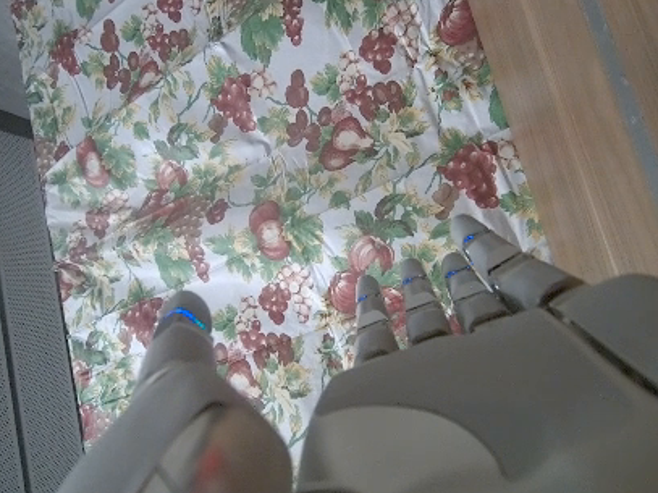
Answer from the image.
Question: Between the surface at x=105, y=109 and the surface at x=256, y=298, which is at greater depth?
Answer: the surface at x=105, y=109

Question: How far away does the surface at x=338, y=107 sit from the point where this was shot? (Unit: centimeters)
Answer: 59.7cm

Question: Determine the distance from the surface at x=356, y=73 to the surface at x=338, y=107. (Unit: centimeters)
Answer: 5.5cm

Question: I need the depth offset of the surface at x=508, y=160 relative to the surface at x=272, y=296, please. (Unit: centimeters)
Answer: -11.0cm

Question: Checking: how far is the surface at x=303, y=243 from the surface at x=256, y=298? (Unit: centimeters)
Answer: 12.8cm

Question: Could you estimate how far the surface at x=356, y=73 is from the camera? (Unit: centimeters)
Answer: 58.5cm

